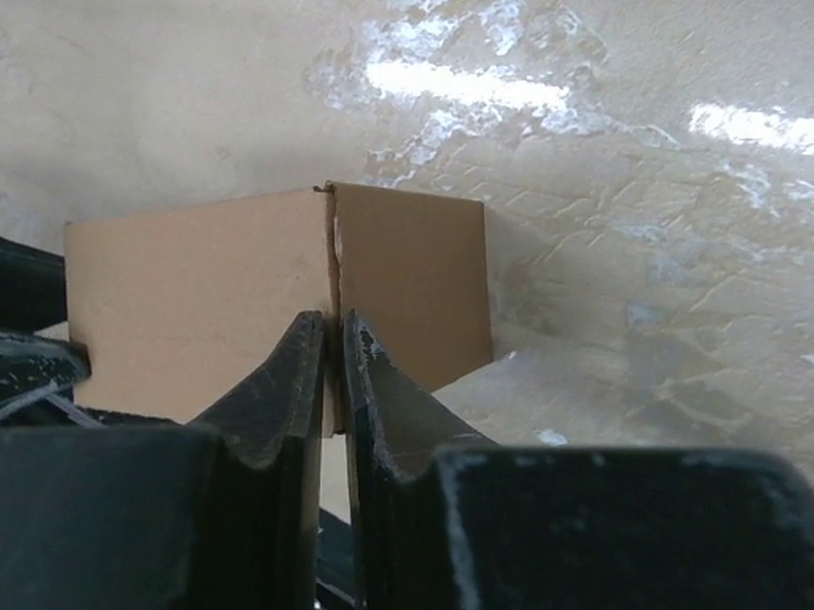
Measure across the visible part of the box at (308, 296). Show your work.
True size ≈ 14.4 cm
Endpoints: (70, 326), (484, 274)
Apparent size = sqrt((484 - 70)^2 + (326 - 274)^2) = 417 px
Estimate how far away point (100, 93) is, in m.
0.355
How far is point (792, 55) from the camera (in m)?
0.179
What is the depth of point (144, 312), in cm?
18.5
